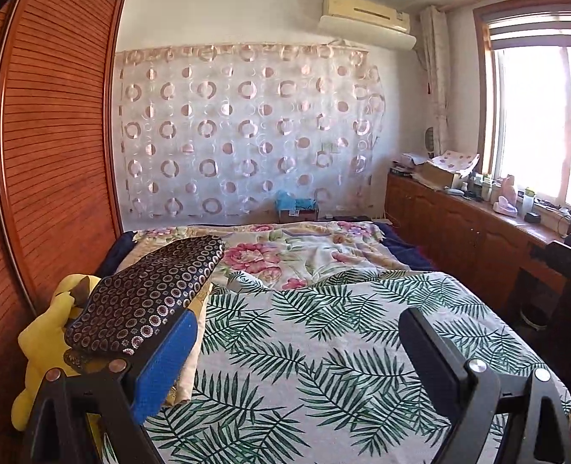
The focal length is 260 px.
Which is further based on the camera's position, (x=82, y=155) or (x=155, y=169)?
(x=155, y=169)

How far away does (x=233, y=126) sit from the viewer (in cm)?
189.8

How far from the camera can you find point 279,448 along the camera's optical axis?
0.669 feet

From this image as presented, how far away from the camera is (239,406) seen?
0.831 feet

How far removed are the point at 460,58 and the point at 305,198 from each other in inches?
73.32

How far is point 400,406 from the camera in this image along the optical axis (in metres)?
0.243

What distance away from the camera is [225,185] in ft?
6.734

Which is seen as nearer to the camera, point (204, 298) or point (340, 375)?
point (340, 375)

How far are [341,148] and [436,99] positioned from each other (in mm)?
969

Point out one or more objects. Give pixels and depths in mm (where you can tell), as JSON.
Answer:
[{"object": "floral blanket", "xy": [295, 253], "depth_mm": 1219}, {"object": "palm-leaf sheet", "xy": [325, 359], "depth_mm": 327}, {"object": "yellow plush toy", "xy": [44, 338]}, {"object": "wooden wardrobe", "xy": [49, 146]}]

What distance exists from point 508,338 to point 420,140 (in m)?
2.310

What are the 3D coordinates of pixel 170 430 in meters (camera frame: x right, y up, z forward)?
(-0.133, -0.220, 0.211)

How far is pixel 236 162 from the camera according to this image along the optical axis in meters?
2.004

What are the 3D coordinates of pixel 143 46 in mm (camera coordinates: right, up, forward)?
(-1164, 1510, 1493)

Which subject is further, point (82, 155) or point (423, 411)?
point (82, 155)

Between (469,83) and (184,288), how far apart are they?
2302mm

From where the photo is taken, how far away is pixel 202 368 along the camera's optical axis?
305 millimetres

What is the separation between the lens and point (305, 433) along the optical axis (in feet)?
0.727
